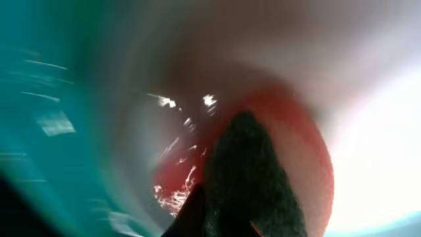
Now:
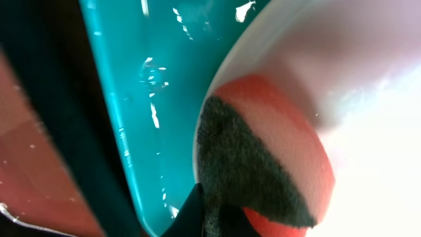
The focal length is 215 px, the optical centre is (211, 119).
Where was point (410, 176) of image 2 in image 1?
[335, 149]
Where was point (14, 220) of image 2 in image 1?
out of view
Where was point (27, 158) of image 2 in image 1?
out of view
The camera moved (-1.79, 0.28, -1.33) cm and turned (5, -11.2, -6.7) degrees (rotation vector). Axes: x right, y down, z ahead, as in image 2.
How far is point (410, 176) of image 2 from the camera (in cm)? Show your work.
In image 1: (335, 149)
Lens distortion: small
Corrected for the turn = (335, 149) rotated by (-5, 11.2, 6.7) degrees = (396, 194)
Disparity in y = 194 - 176 = 18 px
Pixels from centre = 194 - 119 = 75 px
Depth = (focal length * move down - pixels from centre * move ahead) / disparity = (215 * 0.28 - 75 * (-1.33)) / 18 = (60.2 - (-99.75)) / 18 = 159.95 / 18 = 8.9 cm
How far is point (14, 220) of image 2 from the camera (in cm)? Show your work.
In image 1: out of view, so can't triangulate
Estimated depth ≈ 22.3 cm
